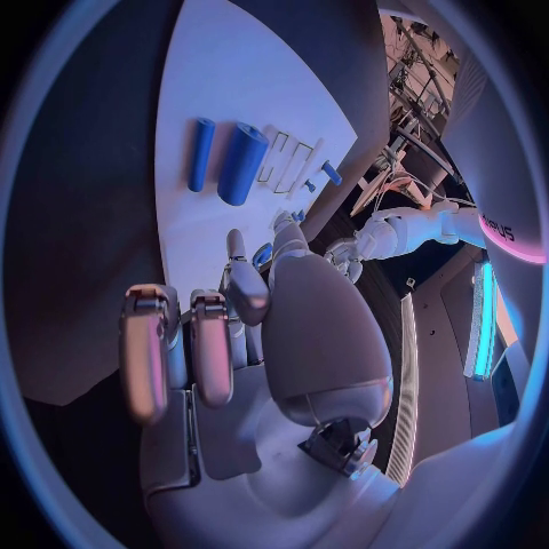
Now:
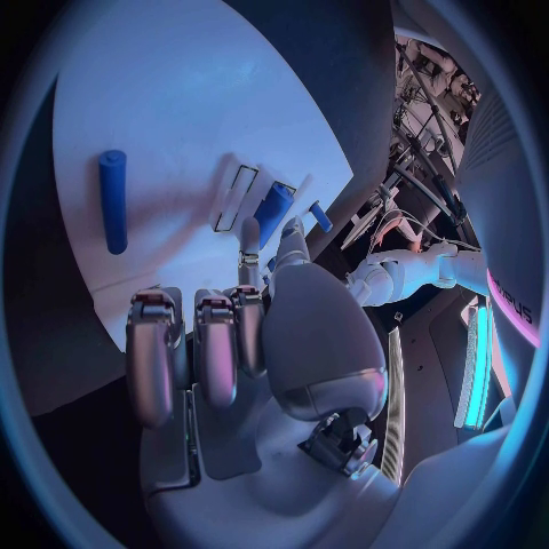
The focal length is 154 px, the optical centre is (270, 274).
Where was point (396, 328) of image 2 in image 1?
[408, 294]
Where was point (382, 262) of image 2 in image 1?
[386, 218]
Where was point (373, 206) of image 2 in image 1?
[381, 170]
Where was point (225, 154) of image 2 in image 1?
[267, 125]
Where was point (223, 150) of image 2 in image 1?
[266, 122]
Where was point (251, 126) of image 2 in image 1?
[283, 105]
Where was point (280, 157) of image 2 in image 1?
[300, 126]
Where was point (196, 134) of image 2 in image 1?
[251, 111]
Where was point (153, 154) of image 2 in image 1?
[225, 123]
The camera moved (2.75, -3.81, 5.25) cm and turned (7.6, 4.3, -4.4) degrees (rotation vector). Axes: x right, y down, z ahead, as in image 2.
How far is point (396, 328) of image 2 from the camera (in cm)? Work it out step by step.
Match in image 1: (408, 294)
Lens distortion: too large to triangulate
Depth ≈ 215.4 cm
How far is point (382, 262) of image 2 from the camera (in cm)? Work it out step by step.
Match in image 1: (386, 218)
Lens distortion: too large to triangulate
Depth ≈ 34.6 cm
